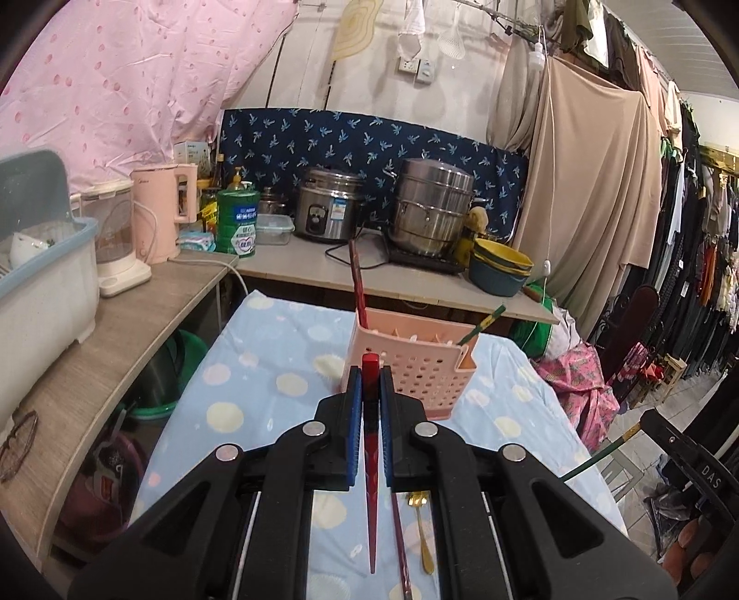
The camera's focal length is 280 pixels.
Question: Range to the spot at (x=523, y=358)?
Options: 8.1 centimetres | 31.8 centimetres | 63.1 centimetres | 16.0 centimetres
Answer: 63.1 centimetres

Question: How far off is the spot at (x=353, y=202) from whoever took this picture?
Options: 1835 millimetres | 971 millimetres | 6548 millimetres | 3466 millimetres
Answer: 971 millimetres

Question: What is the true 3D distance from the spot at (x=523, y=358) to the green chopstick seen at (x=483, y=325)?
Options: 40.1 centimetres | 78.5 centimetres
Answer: 40.1 centimetres

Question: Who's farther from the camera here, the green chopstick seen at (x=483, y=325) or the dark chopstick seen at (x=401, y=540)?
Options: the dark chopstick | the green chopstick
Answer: the green chopstick

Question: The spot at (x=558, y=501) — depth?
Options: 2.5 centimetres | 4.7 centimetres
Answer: 4.7 centimetres

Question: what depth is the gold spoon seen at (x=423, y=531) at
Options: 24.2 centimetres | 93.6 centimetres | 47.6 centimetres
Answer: 24.2 centimetres

